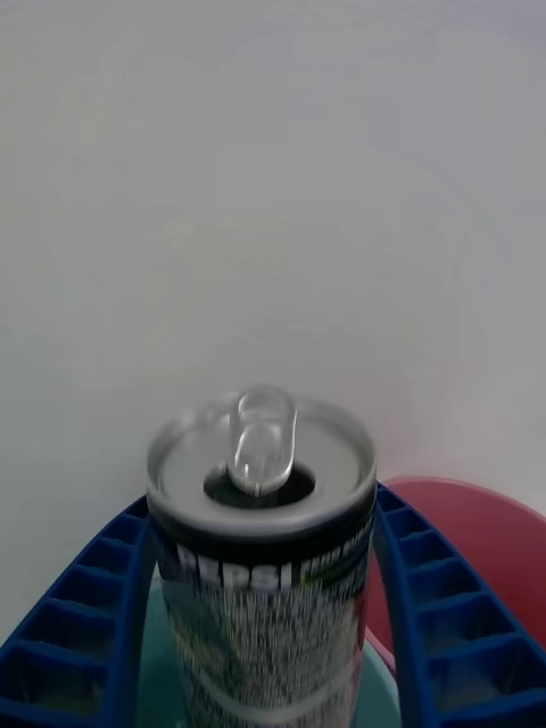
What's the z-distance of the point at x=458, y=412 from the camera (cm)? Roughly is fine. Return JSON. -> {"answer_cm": 32}
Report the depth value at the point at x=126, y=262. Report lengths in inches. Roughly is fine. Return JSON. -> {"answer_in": 7}
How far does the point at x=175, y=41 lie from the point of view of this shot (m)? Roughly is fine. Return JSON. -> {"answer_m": 0.16}
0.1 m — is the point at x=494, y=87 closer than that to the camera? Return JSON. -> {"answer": false}
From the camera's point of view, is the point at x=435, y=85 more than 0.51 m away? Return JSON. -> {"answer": false}
